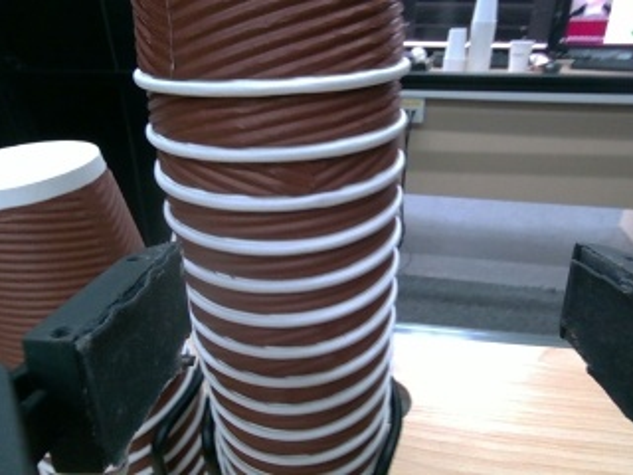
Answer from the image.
nearer of the surface at x=564, y=422 and the surface at x=574, y=56: The surface at x=564, y=422.
the surface at x=86, y=86 vs the surface at x=493, y=284 farther: The surface at x=493, y=284.
depth of the surface at x=446, y=244: 1.84 meters.
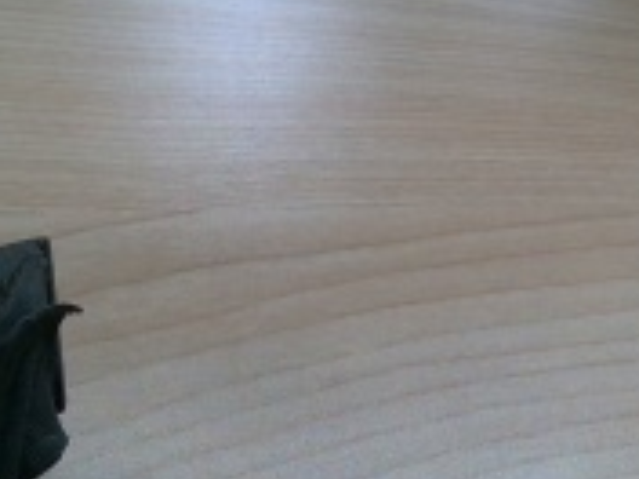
nearer of the surface at x=63, y=277 and the surface at x=462, y=270: The surface at x=63, y=277.
the surface at x=459, y=5 vs the surface at x=444, y=390 farther: The surface at x=459, y=5.
depth of the surface at x=30, y=415: 0.09 meters.
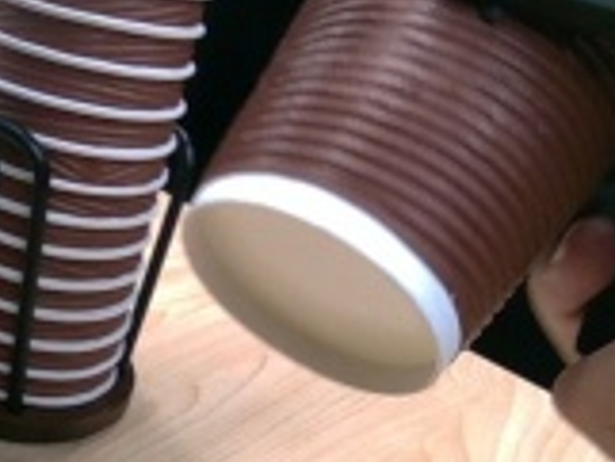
nearer of the surface at x=150, y=66 and the surface at x=322, y=97: The surface at x=322, y=97.
the surface at x=43, y=78 vs the surface at x=456, y=51 farther: The surface at x=43, y=78.
depth of the surface at x=559, y=40: 0.17 meters.
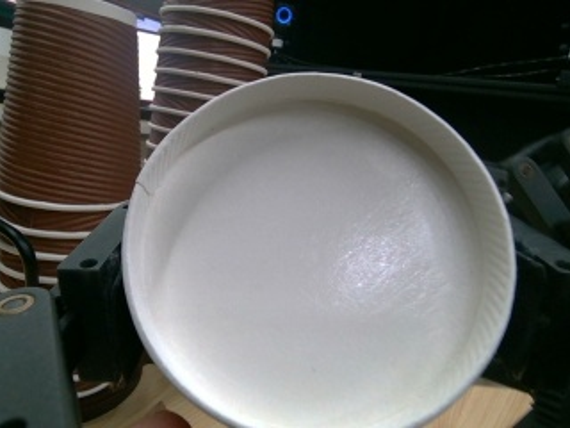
nearer of the surface at x=63, y=166 and the surface at x=565, y=346: The surface at x=565, y=346.
the surface at x=113, y=93 vs the surface at x=401, y=380 farther: The surface at x=113, y=93.
depth of the surface at x=540, y=104: 1.02 meters.
